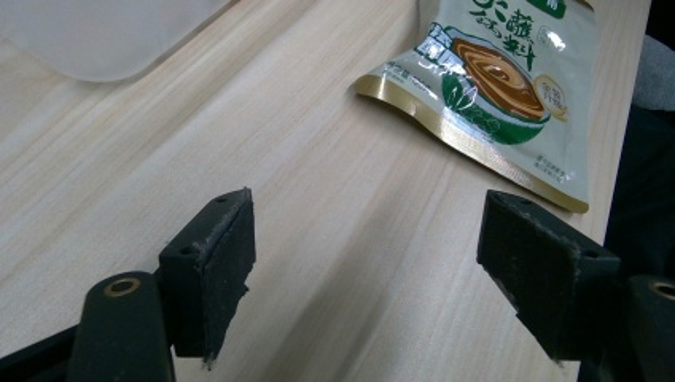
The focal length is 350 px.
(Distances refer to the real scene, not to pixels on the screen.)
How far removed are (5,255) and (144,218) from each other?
0.041 meters

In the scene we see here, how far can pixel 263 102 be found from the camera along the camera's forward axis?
15.5 centimetres

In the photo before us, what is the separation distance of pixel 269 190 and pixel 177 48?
80 millimetres

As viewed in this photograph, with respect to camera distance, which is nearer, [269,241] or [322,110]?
[269,241]

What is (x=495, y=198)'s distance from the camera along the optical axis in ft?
0.304

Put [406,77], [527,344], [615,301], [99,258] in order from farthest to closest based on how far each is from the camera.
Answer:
[406,77], [527,344], [99,258], [615,301]

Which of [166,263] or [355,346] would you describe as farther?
[355,346]

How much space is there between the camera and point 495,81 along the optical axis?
6.47 inches

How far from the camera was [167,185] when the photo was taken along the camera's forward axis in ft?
0.432

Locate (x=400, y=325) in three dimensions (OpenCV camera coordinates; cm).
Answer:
(2.4, 5.1, 13.0)

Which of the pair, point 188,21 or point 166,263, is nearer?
point 166,263

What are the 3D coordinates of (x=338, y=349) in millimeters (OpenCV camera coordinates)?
(0, 56, 123)

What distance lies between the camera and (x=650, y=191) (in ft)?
0.912

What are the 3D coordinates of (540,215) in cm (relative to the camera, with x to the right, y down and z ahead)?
(4.8, 0.6, 8.2)

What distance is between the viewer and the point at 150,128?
139 mm

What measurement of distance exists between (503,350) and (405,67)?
4.96 inches

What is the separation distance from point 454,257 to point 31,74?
0.613 feet

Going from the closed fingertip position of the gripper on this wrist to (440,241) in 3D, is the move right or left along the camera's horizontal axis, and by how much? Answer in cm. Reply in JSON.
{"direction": "right", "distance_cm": 3.4}

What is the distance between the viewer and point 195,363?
11.1cm

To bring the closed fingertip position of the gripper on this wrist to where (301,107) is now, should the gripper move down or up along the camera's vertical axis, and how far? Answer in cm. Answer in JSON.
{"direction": "up", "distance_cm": 4.6}

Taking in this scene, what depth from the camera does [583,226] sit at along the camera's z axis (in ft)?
0.539

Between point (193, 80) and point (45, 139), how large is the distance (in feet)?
0.194

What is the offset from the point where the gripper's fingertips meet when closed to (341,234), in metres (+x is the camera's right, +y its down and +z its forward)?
(-0.008, 0.010, 0.026)

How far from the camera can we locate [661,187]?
0.280 metres

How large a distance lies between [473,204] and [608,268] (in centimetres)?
9.4

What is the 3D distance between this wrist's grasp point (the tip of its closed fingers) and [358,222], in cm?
3.0

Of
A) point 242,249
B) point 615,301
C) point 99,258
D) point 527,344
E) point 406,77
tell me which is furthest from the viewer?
point 406,77
